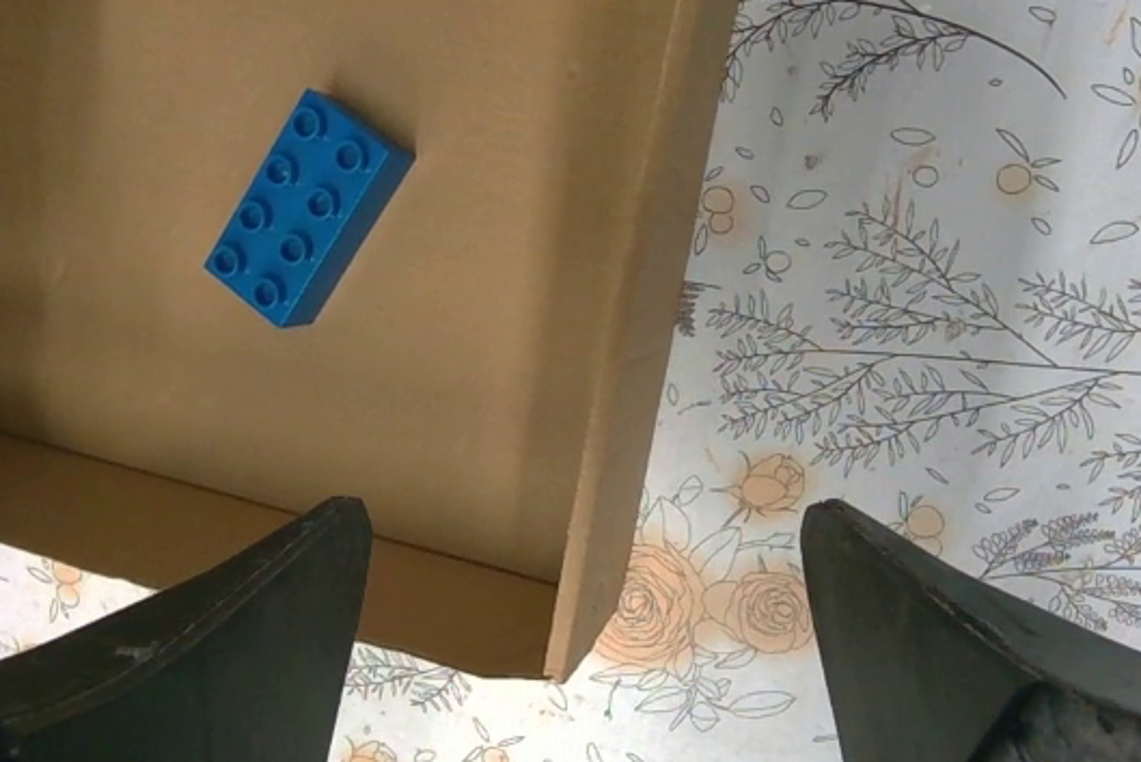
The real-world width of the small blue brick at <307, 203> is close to 0.04 m.
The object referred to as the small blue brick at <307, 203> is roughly 0.06 m long.
